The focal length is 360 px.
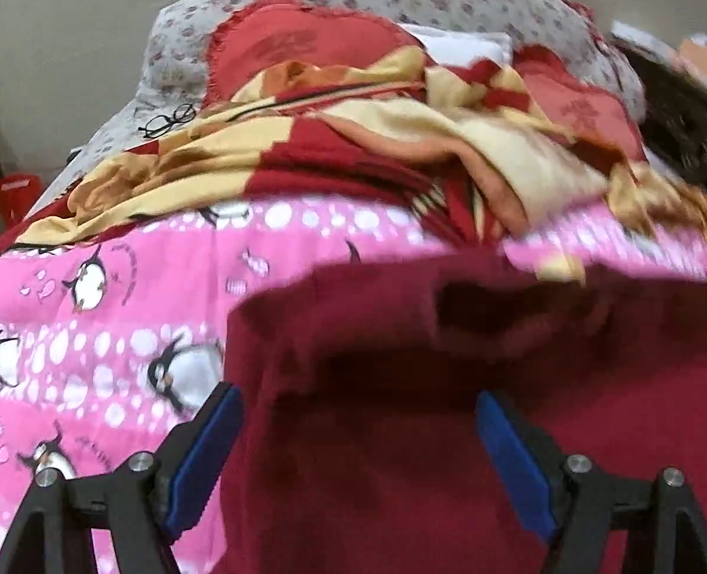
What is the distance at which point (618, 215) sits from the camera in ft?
0.976

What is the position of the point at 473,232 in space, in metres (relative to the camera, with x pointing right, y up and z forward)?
(0.083, 0.038, 0.238)

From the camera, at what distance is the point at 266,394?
0.141 meters

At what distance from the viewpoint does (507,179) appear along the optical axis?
0.236 meters

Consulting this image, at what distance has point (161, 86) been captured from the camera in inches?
24.81

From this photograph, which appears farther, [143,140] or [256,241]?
[143,140]

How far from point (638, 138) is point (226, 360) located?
0.992 meters

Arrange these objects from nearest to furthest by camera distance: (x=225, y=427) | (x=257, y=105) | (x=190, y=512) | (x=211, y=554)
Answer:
(x=190, y=512), (x=225, y=427), (x=211, y=554), (x=257, y=105)

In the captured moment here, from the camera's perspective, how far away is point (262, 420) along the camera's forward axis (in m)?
0.139

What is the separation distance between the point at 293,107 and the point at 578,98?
690 mm

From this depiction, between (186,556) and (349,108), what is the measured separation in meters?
0.360

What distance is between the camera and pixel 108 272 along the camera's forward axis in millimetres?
205

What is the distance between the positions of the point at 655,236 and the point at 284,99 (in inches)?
17.08

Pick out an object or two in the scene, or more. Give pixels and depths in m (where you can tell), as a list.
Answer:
- pink penguin quilt (78, 361): 0.179 m
- red-and-yellow blanket (373, 154): 0.268 m
- dark red garment (432, 469)

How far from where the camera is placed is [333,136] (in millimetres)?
285

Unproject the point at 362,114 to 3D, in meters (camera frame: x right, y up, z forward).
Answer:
(0.007, 0.155, 0.301)

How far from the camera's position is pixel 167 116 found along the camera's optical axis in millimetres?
579

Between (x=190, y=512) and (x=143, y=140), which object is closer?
(x=190, y=512)
